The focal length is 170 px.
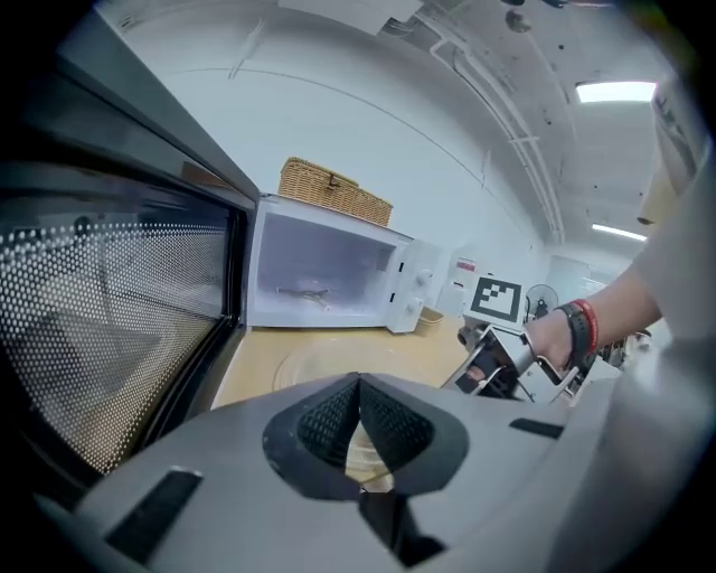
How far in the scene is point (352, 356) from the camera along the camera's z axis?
0.309 metres

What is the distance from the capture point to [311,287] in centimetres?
53.8

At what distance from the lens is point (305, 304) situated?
0.408m

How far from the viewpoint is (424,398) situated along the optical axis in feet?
0.231

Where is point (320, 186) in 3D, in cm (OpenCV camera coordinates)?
(-8.1, -22.2, 33.1)

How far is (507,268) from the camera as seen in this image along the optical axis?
2250 mm

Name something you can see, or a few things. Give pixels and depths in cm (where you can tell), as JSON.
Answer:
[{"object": "microwave door", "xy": [112, 323]}, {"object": "plate", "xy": [323, 364], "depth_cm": 26.8}, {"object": "wicker basket", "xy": [336, 190], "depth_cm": 35.3}]

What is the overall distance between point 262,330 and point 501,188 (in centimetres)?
304.0

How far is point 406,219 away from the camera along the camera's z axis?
1341 mm

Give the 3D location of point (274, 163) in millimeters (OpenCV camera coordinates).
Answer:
(-536, -805, 884)

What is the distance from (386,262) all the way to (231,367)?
1.239 ft

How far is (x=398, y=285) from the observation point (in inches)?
16.42

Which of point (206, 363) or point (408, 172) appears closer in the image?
point (206, 363)

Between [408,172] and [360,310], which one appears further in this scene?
[408,172]

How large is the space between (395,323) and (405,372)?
0.481 feet

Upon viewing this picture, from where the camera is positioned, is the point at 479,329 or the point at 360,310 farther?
the point at 360,310

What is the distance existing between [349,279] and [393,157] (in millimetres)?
1221

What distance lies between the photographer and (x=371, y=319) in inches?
16.41
